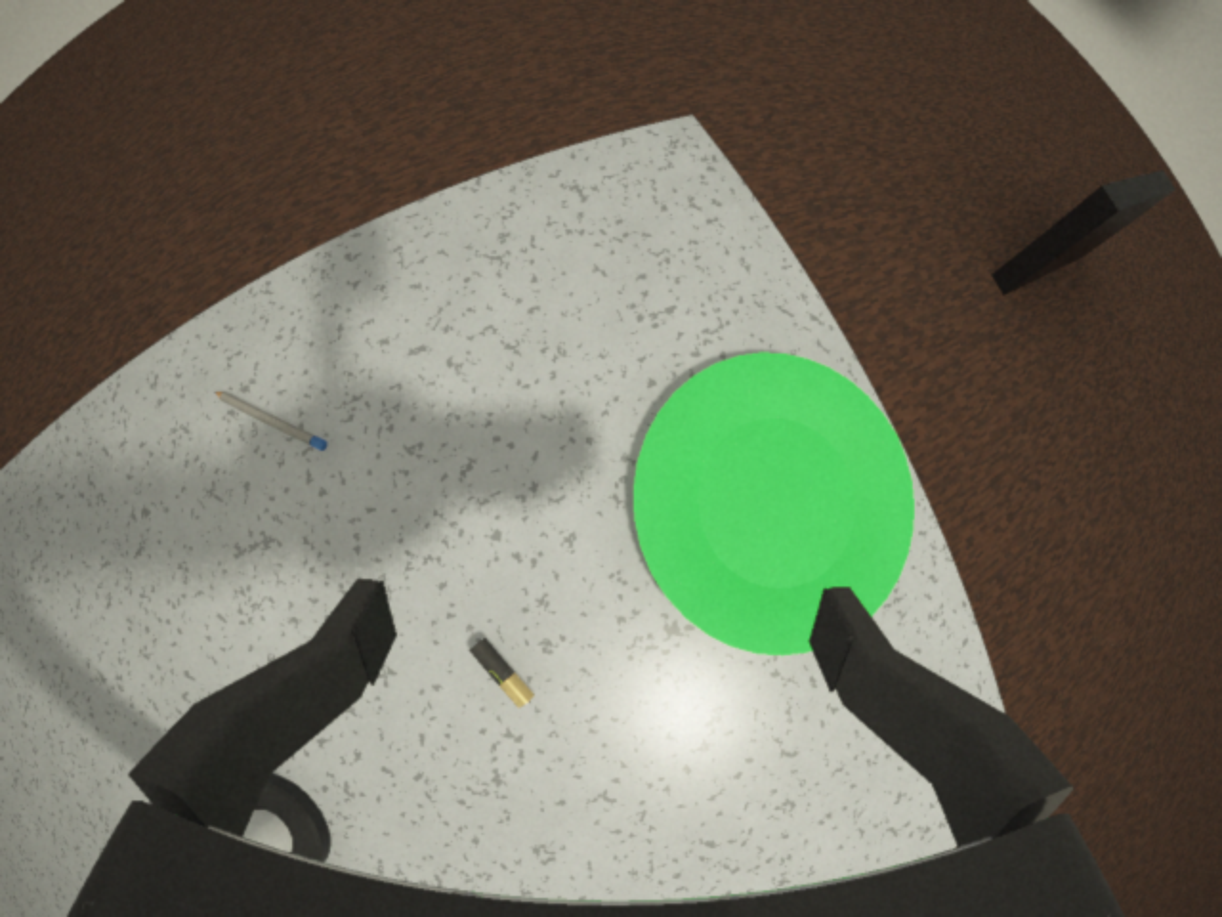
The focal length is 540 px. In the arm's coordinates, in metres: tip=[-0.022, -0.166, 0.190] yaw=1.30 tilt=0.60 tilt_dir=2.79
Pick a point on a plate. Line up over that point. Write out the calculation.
Plate: pixel (772, 499)
Spot straight below the gripper: (585, 588)
Offset right in the picture ≈ 0.128 m
Offset up in the picture ≈ 0.061 m
Picture right, in the arm's axes = (cos(yaw), sin(yaw)) = (cos(1.30), sin(1.30)) = (0.267, 0.964)
Picture up, in the arm's axes = (-sin(yaw), cos(yaw)) = (-0.964, 0.267)
Move = offset right * picture right + offset up * picture up = 0.128 * (0.267, 0.964) + 0.061 * (-0.964, 0.267) = (-0.025, 0.140) m
Target = tip + move = (-0.022, -0.166) + (-0.025, 0.140) = (-0.047, -0.026) m
Length of the move = sqrt((-0.025)^2 + 0.140^2) = 0.142 m
Already lined up (within 0.02 m)? 0.142 >= 0.02, so no
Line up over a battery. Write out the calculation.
Battery: pixel (501, 673)
Spot straight below the gripper: (585, 588)
Offset right in the picture ≈ -0.053 m
Offset up in the picture ≈ -0.055 m
Picture right, in the arm's axes = (cos(yaw), sin(yaw)) = (cos(1.30), sin(1.30)) = (0.267, 0.964)
Picture up, in the arm's axes = (-sin(yaw), cos(yaw)) = (-0.964, 0.267)
Move = offset right * picture right + offset up * picture up = -0.053 * (0.267, 0.964) + (-0.055) * (-0.964, 0.267) = (0.039, -0.066) m
Target = tip + move = (-0.022, -0.166) + (0.039, -0.066) = (0.017, -0.232) m
Length of the move = sqrt(0.039^2 + (-0.066)^2) = 0.077 m
Already lined up (within 0.02 m)? 0.077 >= 0.02, so no
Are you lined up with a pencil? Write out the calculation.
Pencil: pixel (273, 421)
Spot straight below the gripper: (585, 588)
Offset right in the picture ≈ -0.236 m
Offset up in the picture ≈ 0.109 m
Picture right, in the arm's axes = (cos(yaw), sin(yaw)) = (cos(1.30), sin(1.30)) = (0.267, 0.964)
Picture up, in the arm's axes = (-sin(yaw), cos(yaw)) = (-0.964, 0.267)
Move = offset right * picture right + offset up * picture up = -0.236 * (0.267, 0.964) + 0.109 * (-0.964, 0.267) = (-0.168, -0.198) m
Target = tip + move = (-0.022, -0.166) + (-0.168, -0.198) = (-0.190, -0.364) m
Length of the move = sqrt((-0.168)^2 + (-0.198)^2) = 0.260 m
Lined up (within 0.02 m)? 0.260 >= 0.02, so no
